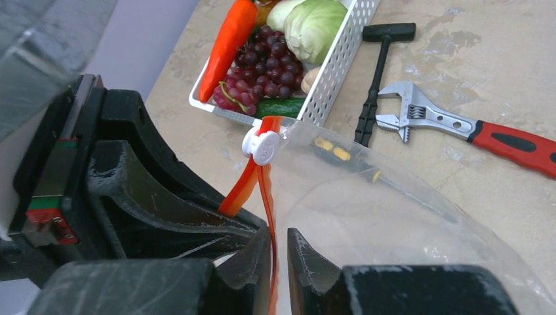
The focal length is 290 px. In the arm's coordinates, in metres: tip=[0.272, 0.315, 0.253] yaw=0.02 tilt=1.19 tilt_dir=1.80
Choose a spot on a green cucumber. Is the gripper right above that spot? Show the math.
Green cucumber: pixel (273, 106)
Where the gripper would land: (369, 259)
Offset right in the image ≈ -0.103 m
Offset up in the image ≈ 0.217 m
Image right, in the arm's axes = (cos(yaw), sin(yaw)) = (cos(0.02), sin(0.02)) = (1.000, 0.020)
Image up, in the arm's axes = (-sin(yaw), cos(yaw)) = (-0.020, 1.000)
Move = offset right × image right + offset up × image up = -0.103 × (1.000, 0.020) + 0.217 × (-0.020, 1.000) = (-0.107, 0.215) m
Target = tip + move = (0.272, 0.315) + (-0.107, 0.215) = (0.165, 0.530) m
Distance to move = √((-0.107)² + 0.215²) = 0.240 m
Lined up (within 0.02 m)? 0.240 ≥ 0.02, so no
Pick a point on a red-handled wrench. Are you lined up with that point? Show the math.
Red-handled wrench: pixel (528, 149)
Where the gripper would land: (369, 259)
Offset right in the image ≈ 0.181 m
Offset up in the image ≈ 0.100 m
Image right, in the arm's axes = (cos(yaw), sin(yaw)) = (cos(0.02), sin(0.02)) = (1.000, 0.020)
Image up, in the arm's axes = (-sin(yaw), cos(yaw)) = (-0.020, 1.000)
Move = offset right × image right + offset up × image up = 0.181 × (1.000, 0.020) + 0.100 × (-0.020, 1.000) = (0.179, 0.104) m
Target = tip + move = (0.272, 0.315) + (0.179, 0.104) = (0.451, 0.419) m
Distance to move = √(0.179² + 0.104²) = 0.207 m
Lined up (within 0.02 m)? 0.207 ≥ 0.02, so no
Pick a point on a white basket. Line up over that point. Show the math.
White basket: pixel (325, 88)
Where the gripper would land: (369, 259)
Offset right in the image ≈ -0.020 m
Offset up in the image ≈ 0.218 m
Image right, in the arm's axes = (cos(yaw), sin(yaw)) = (cos(0.02), sin(0.02)) = (1.000, 0.020)
Image up, in the arm's axes = (-sin(yaw), cos(yaw)) = (-0.020, 1.000)
Move = offset right × image right + offset up × image up = -0.020 × (1.000, 0.020) + 0.218 × (-0.020, 1.000) = (-0.024, 0.218) m
Target = tip + move = (0.272, 0.315) + (-0.024, 0.218) = (0.248, 0.533) m
Distance to move = √((-0.024)² + 0.218²) = 0.219 m
Lined up to begin with (within 0.02 m)? 0.219 ≥ 0.02, so no
